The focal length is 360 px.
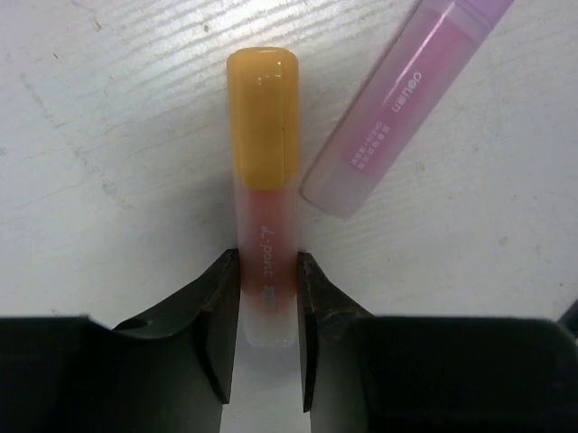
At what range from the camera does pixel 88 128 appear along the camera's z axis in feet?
0.415

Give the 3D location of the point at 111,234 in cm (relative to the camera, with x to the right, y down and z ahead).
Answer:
(-6.9, 0.6, 14.2)

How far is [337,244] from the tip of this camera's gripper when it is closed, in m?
0.029

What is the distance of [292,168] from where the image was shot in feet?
0.407

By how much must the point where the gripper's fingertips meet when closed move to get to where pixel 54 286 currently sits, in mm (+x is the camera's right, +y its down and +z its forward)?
(-92, 12, 0)

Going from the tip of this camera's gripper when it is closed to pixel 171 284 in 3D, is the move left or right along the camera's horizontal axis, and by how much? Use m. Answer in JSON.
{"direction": "left", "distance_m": 0.042}

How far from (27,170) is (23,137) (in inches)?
0.48

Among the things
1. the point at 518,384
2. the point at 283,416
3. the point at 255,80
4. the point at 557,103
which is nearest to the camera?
the point at 518,384

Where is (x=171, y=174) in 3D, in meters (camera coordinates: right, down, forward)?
(-0.042, -0.017, 0.135)

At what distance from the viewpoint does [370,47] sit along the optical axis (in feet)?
0.399

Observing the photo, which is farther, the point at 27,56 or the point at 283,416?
the point at 283,416

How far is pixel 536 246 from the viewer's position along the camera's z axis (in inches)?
6.18

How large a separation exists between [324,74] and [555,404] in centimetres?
11.6

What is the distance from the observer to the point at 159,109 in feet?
0.412

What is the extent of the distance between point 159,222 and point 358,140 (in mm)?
83

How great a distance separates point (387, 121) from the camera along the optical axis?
4.74 inches

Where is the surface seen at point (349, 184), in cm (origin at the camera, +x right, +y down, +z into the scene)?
(2.5, -1.3, 13.1)

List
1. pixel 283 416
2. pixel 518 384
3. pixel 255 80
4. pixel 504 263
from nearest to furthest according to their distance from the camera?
pixel 518 384, pixel 255 80, pixel 504 263, pixel 283 416

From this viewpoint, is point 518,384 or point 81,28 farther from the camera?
point 81,28

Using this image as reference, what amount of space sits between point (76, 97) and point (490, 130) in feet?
0.503

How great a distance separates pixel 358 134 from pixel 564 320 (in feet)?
0.476

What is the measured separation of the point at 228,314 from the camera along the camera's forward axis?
0.108 m

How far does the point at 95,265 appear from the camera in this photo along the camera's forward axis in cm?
14.7

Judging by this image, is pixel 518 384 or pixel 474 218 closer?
pixel 518 384

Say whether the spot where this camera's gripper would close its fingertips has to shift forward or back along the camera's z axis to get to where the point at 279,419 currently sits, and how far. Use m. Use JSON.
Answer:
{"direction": "forward", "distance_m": 0.038}

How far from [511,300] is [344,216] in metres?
0.097

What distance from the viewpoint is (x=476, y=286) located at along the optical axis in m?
0.163
